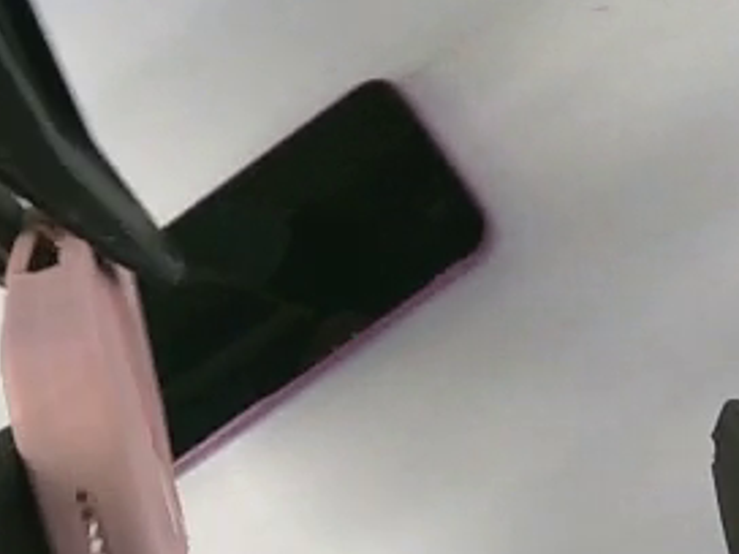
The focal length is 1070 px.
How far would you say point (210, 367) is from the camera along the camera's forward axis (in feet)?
1.112

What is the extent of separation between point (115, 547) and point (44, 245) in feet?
0.192

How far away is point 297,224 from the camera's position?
342 mm

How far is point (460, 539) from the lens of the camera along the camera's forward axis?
30.8 centimetres

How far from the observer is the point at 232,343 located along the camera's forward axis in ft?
1.113

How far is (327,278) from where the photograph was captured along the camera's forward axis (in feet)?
1.097

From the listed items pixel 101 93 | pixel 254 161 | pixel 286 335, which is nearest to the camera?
pixel 286 335

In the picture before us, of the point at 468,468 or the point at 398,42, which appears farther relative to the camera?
the point at 398,42

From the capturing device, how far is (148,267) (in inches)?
7.58

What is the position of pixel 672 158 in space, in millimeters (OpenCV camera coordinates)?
(91, -35, 317)

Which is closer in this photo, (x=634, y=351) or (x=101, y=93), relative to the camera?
(x=634, y=351)

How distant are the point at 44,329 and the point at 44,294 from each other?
0.043ft

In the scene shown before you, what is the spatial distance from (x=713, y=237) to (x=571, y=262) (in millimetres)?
42

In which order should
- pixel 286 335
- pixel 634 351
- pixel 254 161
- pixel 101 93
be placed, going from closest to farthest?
pixel 634 351, pixel 286 335, pixel 254 161, pixel 101 93

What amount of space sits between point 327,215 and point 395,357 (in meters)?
0.051

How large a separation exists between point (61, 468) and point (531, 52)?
0.247 metres

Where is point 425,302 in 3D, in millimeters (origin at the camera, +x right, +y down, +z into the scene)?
(17, 8, 328)

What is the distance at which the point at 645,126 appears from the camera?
0.322 metres

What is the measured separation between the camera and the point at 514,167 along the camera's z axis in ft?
1.084

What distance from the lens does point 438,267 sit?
12.73 inches

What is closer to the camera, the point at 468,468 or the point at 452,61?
the point at 468,468

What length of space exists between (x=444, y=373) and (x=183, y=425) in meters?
0.084

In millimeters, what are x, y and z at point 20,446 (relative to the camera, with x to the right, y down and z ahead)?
(-41, 20, 125)
